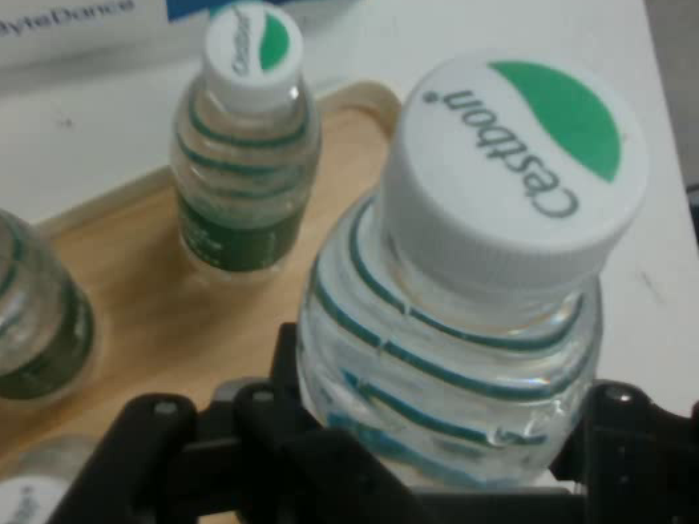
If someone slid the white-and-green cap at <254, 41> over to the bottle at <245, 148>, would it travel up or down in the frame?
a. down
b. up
a
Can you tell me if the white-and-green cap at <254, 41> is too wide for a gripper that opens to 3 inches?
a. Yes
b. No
b
